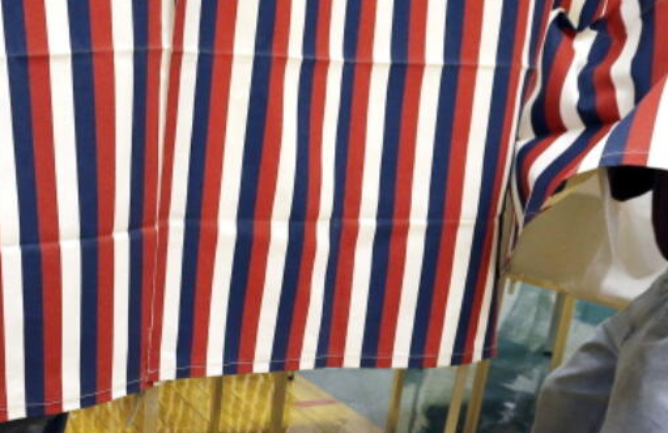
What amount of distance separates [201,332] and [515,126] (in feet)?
2.14

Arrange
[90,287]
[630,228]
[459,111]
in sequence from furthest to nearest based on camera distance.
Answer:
[630,228] → [459,111] → [90,287]

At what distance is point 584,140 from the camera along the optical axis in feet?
5.43

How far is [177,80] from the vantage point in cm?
141

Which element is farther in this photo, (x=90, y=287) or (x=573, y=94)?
(x=573, y=94)

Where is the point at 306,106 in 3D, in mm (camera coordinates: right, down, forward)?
(-49, -175, 1544)

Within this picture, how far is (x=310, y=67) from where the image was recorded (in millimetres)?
1529

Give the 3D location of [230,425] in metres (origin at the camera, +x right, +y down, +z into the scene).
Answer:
(-0.34, 0.69, 3.01)

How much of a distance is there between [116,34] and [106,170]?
7.4 inches

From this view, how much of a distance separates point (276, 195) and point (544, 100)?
538mm

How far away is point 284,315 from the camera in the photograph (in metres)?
1.61

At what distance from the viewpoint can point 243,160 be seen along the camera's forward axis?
151 cm

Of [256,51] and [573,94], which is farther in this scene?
[573,94]

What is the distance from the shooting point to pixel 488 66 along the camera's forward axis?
1656mm

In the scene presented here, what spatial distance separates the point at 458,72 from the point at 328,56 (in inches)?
9.2

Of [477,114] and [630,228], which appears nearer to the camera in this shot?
[477,114]

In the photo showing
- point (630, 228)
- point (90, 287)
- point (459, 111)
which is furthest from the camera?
point (630, 228)

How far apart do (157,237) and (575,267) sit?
3.88 ft

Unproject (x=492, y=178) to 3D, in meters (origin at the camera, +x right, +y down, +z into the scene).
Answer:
(0.26, -0.06, 1.70)

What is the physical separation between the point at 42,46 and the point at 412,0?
62cm

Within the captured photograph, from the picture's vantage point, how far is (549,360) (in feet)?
13.5

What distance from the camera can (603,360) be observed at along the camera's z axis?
7.04ft

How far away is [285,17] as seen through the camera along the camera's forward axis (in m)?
1.49
